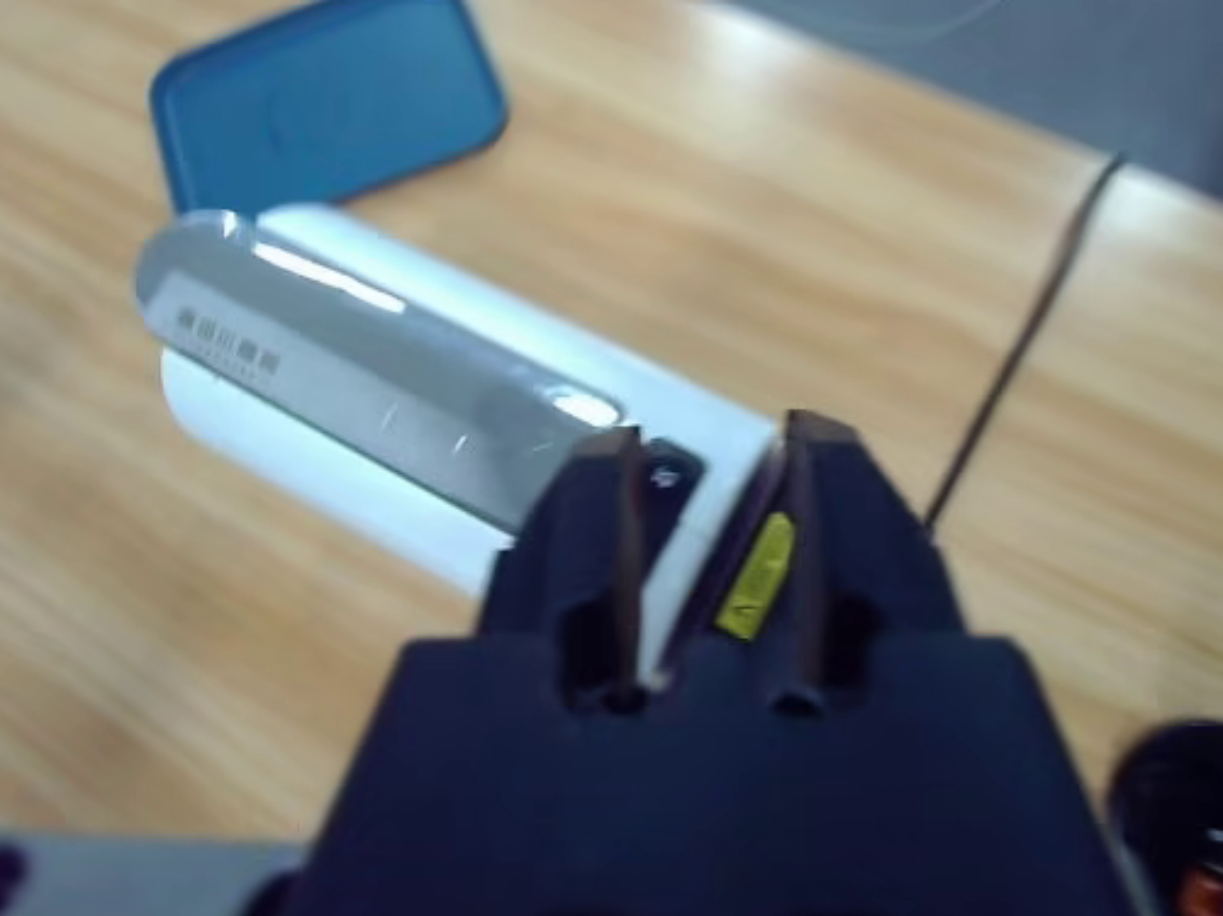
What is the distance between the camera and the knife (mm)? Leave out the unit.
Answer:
222
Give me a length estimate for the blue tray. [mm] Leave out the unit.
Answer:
242
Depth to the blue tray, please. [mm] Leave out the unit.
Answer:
518
